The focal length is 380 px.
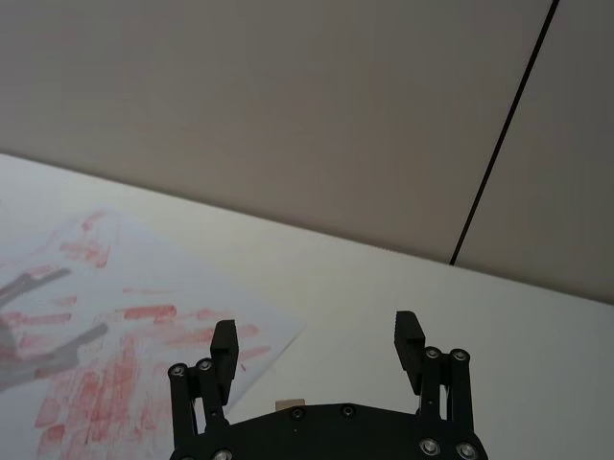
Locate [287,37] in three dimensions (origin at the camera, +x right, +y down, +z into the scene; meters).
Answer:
(-0.016, -0.168, 0.328)

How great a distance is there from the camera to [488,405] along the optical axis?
0.914 ft

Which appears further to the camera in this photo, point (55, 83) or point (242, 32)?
point (55, 83)

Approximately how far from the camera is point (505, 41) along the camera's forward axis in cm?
26.7

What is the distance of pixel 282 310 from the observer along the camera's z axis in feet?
1.10

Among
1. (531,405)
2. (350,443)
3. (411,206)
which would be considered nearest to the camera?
(350,443)

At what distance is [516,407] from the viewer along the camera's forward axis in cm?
27.8

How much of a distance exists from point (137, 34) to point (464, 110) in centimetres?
32.2

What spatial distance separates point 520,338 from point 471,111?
0.19 m

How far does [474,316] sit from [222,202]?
1.035ft

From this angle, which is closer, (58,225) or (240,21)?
(240,21)

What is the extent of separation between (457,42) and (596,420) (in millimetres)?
296

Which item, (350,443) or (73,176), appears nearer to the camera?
(350,443)

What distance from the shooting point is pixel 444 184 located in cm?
34.8

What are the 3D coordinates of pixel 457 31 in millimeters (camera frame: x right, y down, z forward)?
(111, -146, 275)

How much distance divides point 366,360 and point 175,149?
0.32 metres

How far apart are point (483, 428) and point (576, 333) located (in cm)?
13.0

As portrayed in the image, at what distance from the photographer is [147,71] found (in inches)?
15.66

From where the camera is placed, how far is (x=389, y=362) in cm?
30.2

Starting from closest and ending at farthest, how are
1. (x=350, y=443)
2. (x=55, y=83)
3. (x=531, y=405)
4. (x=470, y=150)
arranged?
(x=350, y=443), (x=531, y=405), (x=470, y=150), (x=55, y=83)

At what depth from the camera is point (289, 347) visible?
1.012 feet

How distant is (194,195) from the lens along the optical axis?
19.20 inches

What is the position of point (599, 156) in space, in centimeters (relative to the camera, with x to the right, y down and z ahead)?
(22.3, -5.6, 28.5)
